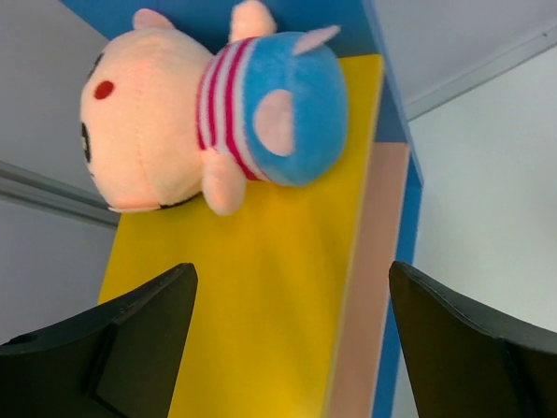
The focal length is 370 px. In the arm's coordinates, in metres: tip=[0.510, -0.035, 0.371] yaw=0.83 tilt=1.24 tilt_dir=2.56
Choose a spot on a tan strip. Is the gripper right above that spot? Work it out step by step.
Tan strip: at (360, 345)
Spot straight below the gripper: (345, 295)
Offset right in the image ≈ -0.032 m, after correcting for the viewing angle (in raw pixels, the point is right of the landing spot)
Offset up in the image ≈ -0.025 m
Image right, in the arm's axes = (cos(yaw), sin(yaw)) = (cos(0.83), sin(0.83)) = (0.675, 0.738)
Image up, in the arm's axes = (-sin(yaw), cos(yaw)) = (-0.738, 0.675)
Move = offset right × image right + offset up × image up = -0.032 × (0.675, 0.738) + (-0.025) × (-0.738, 0.675) = (-0.003, -0.040) m
Goal = tip + move = (0.510, -0.035) + (-0.003, -0.040) = (0.507, -0.075) m
Length of the move = √((-0.003)² + (-0.040)²) = 0.040 m
Lined up (within 0.02 m)? 0.040 ≥ 0.02, so no
